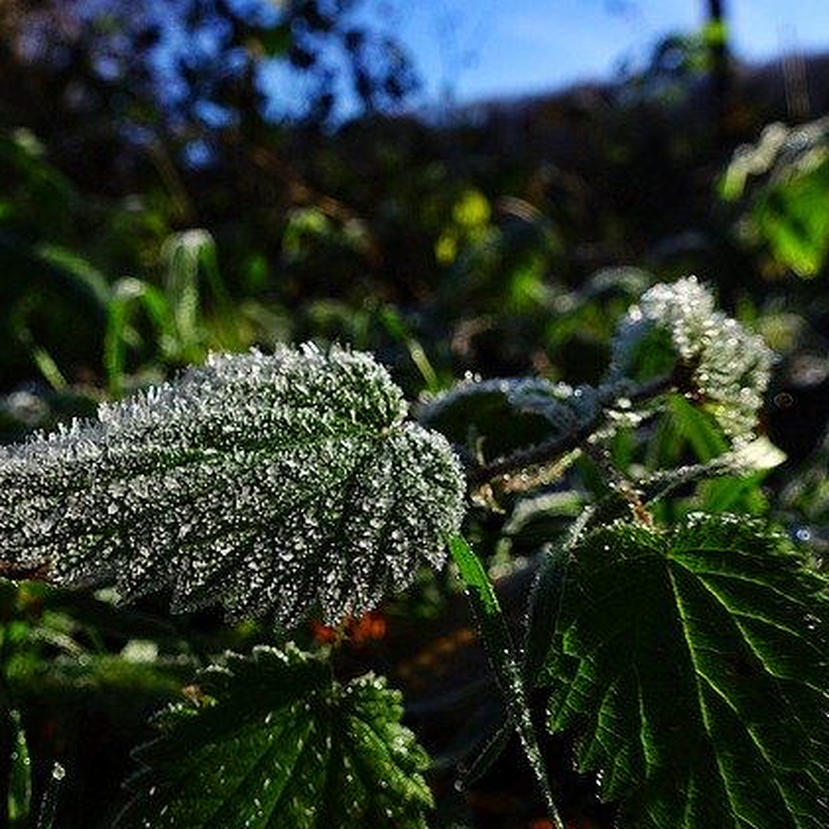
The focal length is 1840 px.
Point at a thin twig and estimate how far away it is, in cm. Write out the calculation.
Location: (566, 436)
Opposite edges: (471, 487), (678, 377)
Span in the image = √((678 - 471)² + (487 - 377)²) = 234 px
Actual span ≈ 2.5 cm
Distance = focal length × actual span / span in the image = 1840 × 2.5 / 234 = 19.7 cm
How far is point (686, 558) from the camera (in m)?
0.18
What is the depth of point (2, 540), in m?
0.17
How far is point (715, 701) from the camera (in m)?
0.17
